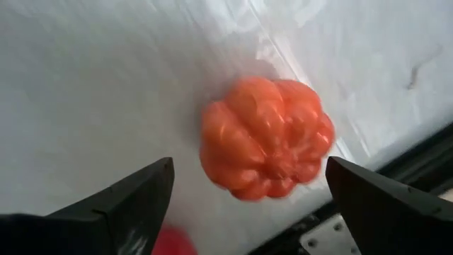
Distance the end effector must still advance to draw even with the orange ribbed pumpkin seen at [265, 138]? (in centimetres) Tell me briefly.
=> 0.8 centimeters from the fingertips.
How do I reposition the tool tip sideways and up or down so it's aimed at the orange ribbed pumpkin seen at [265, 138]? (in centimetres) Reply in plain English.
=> Needs 0.8 centimeters right and 1.2 centimeters up to point at the orange ribbed pumpkin seen at [265, 138].
